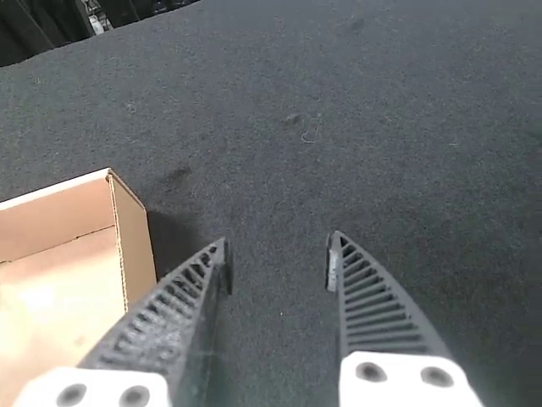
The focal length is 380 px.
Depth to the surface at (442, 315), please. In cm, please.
Estimated at 20.0 centimetres.
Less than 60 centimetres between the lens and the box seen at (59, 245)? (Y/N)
Y
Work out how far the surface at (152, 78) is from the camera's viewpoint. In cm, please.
I'd estimate 32.4 centimetres.
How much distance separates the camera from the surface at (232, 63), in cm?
That's 31.6 centimetres.
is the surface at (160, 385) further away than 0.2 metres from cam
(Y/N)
N
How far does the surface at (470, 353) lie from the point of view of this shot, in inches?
Close to 7.5 inches.
